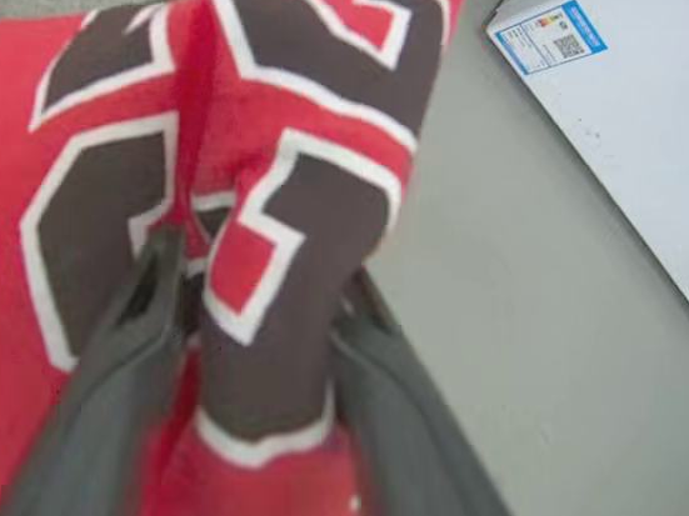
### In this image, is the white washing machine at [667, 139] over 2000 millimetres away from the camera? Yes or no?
no

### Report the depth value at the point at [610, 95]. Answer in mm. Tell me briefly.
Roughly 870 millimetres.

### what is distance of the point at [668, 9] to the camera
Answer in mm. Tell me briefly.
Its depth is about 754 millimetres.

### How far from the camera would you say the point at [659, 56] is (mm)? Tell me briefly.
The depth is 805 millimetres.

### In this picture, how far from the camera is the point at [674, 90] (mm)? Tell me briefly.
About 827 millimetres from the camera.

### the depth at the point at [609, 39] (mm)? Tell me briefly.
That's 814 millimetres.

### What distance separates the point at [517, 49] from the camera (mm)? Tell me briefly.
Maybe 826 millimetres.

